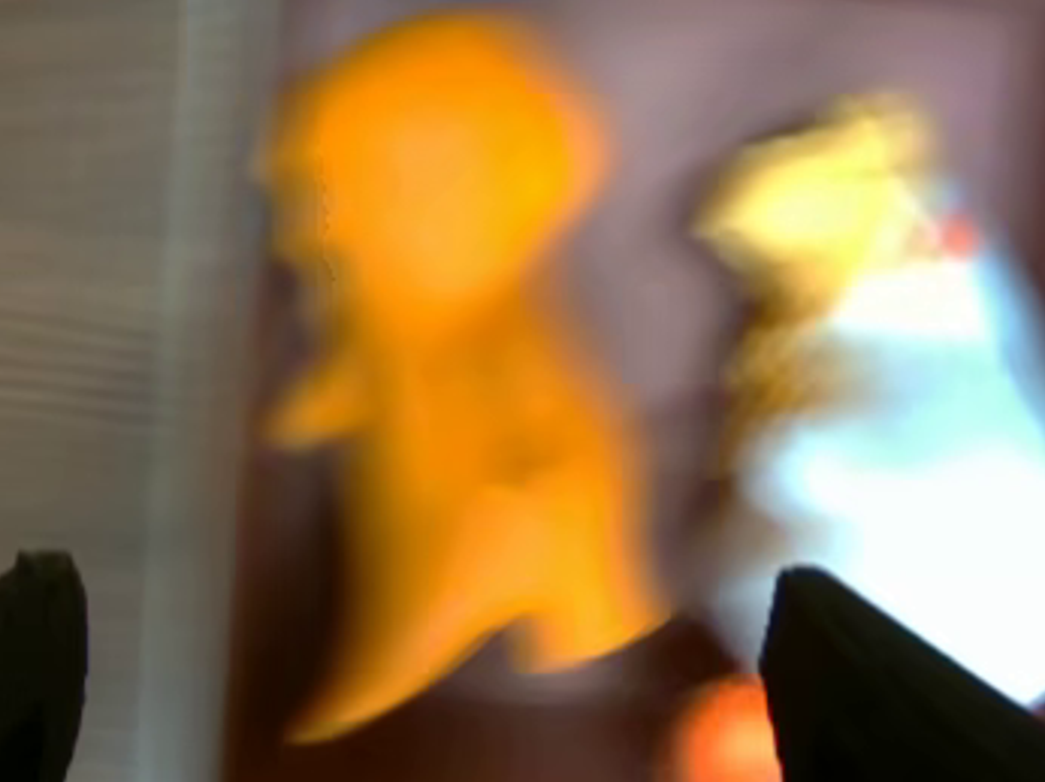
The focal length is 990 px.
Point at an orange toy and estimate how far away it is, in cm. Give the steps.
Position in the image: (433, 173)
Endpoints: (396, 27), (476, 647)
Size in the image = √((476 - 396)² + (647 - 27)²) = 625 px
Real size ≈ 12.7 cm
Depth = focal length × real size / size in the image = 990 × 12.7 / 625 = 20.1 cm
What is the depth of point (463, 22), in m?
0.199
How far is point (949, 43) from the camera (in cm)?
24.8
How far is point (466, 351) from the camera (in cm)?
19.4
